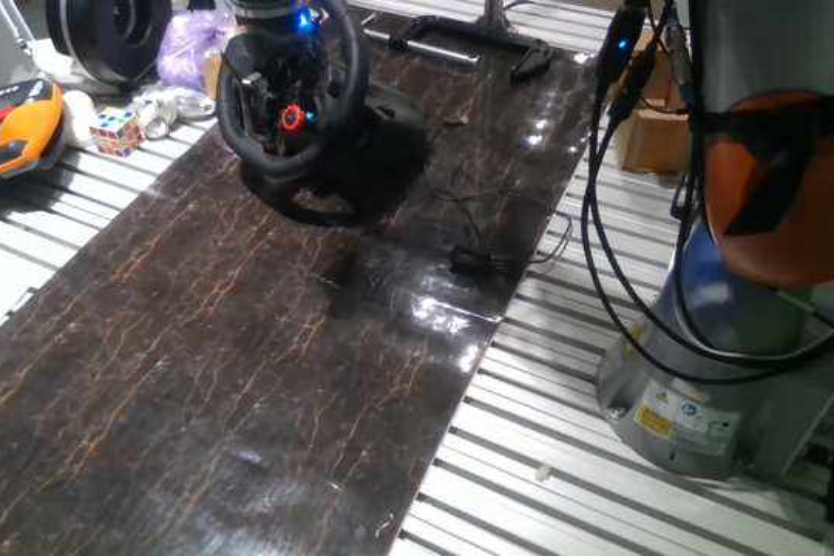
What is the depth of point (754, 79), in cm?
45.7
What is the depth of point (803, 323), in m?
0.516
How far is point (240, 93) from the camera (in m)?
0.728
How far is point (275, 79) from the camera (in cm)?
74.8
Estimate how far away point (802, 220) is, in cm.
46.5
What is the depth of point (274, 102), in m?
0.756
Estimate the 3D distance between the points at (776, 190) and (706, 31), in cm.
11.6
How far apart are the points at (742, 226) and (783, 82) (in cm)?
9.7
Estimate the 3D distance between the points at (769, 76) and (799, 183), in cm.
7.1
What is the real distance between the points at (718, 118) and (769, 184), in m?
0.056
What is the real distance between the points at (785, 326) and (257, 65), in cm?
54.0
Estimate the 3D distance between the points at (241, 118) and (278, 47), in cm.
8.5
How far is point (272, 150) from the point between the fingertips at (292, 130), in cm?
5.0
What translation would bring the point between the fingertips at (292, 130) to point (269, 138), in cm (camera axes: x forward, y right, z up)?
-5.0, -1.9, -1.9
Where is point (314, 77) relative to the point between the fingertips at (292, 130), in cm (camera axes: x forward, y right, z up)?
-1.7, 2.7, 5.7
